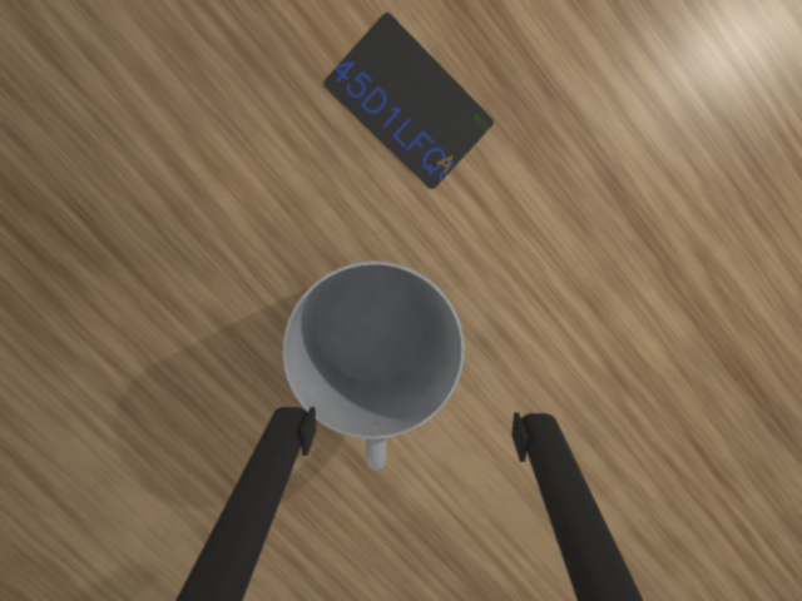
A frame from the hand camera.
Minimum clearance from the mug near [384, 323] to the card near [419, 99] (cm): 5 centimeters
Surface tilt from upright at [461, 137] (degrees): 90°
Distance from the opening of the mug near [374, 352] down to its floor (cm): 7 centimeters
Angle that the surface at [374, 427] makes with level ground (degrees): 89°
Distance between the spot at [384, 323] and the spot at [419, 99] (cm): 13 centimeters
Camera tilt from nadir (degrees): 8°
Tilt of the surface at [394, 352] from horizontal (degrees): 0°
